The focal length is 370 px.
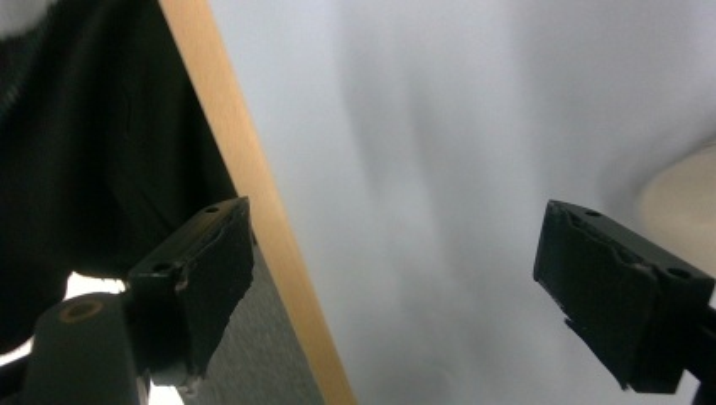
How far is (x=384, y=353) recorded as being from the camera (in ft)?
0.66

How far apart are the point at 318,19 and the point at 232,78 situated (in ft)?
0.15

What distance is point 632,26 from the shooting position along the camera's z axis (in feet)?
0.43

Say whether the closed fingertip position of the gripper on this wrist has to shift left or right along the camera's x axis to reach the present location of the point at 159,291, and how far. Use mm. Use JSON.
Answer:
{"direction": "left", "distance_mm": 40}

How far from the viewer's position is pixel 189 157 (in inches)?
8.20

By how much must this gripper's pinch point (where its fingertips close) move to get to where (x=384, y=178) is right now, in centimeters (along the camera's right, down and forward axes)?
(0.3, -1.8, 5.5)

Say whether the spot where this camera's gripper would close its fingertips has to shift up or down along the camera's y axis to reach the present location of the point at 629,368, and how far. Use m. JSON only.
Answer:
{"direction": "down", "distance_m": 0.023}

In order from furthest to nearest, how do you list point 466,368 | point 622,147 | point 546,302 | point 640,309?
point 466,368, point 546,302, point 622,147, point 640,309

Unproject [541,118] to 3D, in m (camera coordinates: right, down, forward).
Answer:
(0.074, -0.034, 0.148)

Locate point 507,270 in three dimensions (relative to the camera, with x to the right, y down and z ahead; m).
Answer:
(0.071, 0.032, 0.172)

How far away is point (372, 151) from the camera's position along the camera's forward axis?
0.540 ft

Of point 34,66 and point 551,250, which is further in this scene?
point 34,66

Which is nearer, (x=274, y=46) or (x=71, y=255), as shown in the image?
(x=274, y=46)

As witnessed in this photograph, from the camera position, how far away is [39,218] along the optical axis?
21.5cm

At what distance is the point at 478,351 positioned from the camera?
7.50 inches

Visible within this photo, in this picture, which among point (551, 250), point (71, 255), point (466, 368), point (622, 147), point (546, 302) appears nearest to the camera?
point (551, 250)

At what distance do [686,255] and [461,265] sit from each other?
0.09 metres

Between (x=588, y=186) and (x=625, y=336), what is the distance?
106 millimetres

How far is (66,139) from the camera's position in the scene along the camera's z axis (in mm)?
196

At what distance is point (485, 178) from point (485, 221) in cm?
2.1

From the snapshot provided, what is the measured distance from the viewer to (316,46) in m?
0.15

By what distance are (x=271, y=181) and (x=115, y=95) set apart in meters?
0.10

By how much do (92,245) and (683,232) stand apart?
0.31 meters

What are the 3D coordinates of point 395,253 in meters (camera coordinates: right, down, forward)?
(0.019, 0.025, 0.180)

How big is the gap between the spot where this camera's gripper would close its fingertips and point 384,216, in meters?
0.06

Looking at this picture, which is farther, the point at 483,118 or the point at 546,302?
the point at 546,302

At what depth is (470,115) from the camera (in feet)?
0.50
